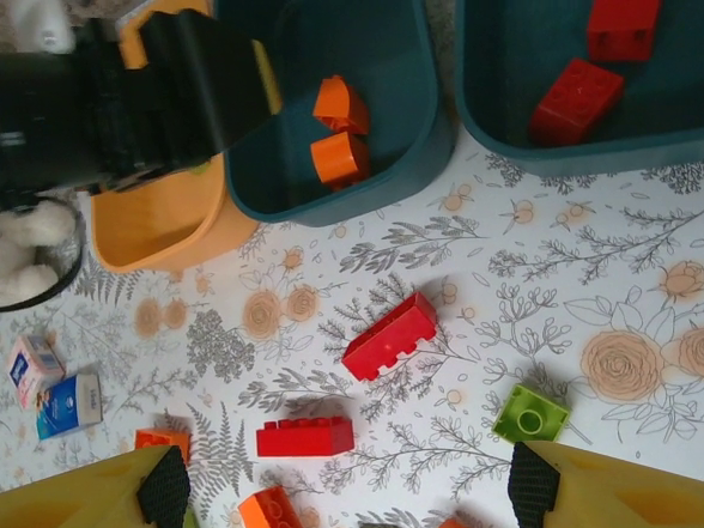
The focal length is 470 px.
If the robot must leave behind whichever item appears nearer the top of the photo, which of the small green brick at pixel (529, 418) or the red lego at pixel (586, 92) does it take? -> the small green brick
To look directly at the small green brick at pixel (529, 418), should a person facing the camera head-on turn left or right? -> left
